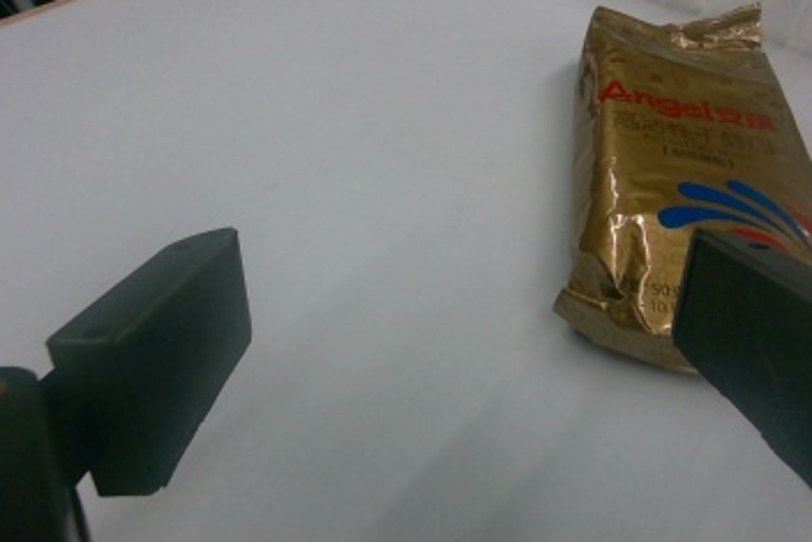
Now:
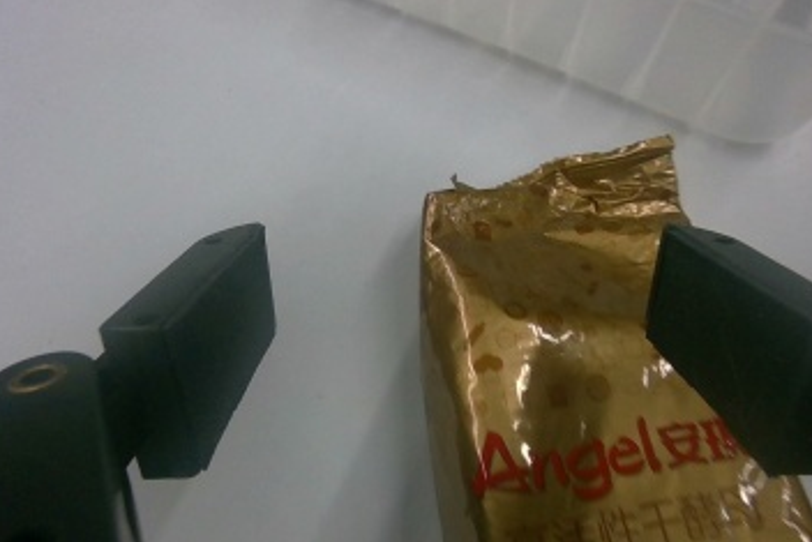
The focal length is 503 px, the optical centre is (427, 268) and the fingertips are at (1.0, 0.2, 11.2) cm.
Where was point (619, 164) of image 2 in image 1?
[720, 25]
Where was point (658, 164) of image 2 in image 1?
[748, 26]
